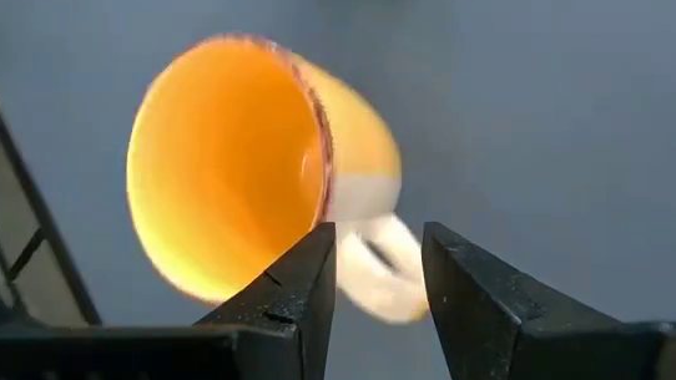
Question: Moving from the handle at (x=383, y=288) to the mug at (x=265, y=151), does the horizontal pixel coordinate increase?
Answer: no

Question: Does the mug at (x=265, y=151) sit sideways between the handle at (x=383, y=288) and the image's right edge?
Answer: no

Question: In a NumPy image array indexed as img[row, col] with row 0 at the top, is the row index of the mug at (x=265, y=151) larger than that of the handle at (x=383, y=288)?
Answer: no

